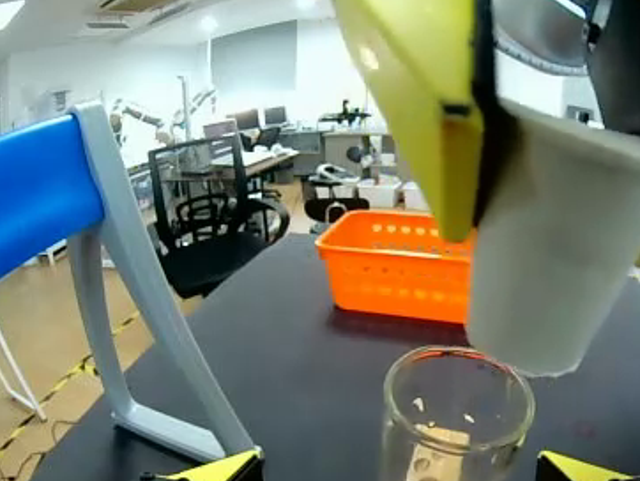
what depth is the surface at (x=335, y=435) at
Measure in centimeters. 27.6
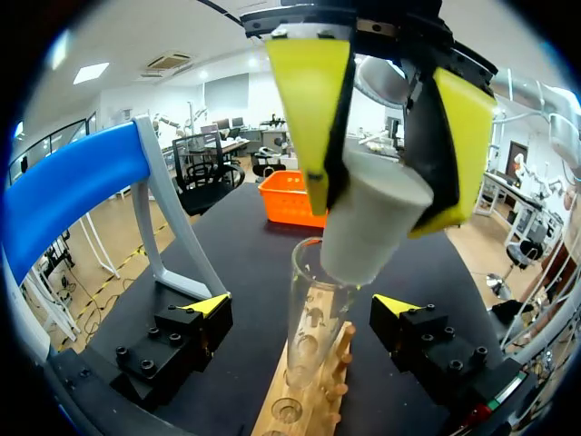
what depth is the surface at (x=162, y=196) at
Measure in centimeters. 16.9
